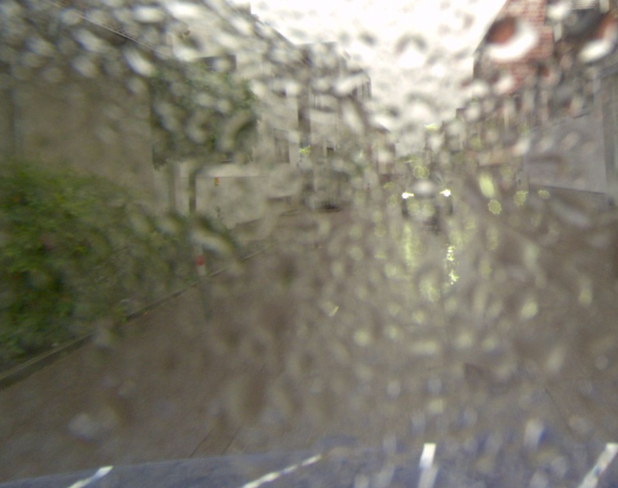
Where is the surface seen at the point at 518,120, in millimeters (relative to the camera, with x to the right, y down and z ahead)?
(9043, -5241, 21526)

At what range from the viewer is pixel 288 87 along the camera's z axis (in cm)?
2356

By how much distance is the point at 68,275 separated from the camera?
5777 mm

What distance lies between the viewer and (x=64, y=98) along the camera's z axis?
7.70 meters

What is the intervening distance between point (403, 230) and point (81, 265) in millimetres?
10053

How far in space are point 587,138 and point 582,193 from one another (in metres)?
1.71

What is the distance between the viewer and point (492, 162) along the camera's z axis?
26.7 meters

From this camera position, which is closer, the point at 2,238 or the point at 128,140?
the point at 2,238

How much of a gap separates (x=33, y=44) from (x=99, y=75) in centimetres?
129

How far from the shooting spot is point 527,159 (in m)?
20.1

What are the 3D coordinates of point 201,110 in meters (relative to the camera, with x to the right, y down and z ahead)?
(-1.81, -2.47, 10.35)

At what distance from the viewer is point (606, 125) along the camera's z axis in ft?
39.6

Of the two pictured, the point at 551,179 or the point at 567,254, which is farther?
the point at 551,179

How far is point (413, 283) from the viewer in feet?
25.8

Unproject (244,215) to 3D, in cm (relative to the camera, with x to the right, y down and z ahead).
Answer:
(-184, -99, 1841)

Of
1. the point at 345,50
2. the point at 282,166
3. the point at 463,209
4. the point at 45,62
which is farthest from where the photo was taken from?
the point at 345,50

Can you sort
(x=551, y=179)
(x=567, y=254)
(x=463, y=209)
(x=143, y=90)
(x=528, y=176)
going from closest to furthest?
(x=567, y=254)
(x=143, y=90)
(x=551, y=179)
(x=463, y=209)
(x=528, y=176)

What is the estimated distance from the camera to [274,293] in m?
7.91

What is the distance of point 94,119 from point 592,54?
1141 centimetres

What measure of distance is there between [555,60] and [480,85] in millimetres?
12080

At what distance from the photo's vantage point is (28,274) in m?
5.53

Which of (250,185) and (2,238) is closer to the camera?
(2,238)

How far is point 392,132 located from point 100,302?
172 feet
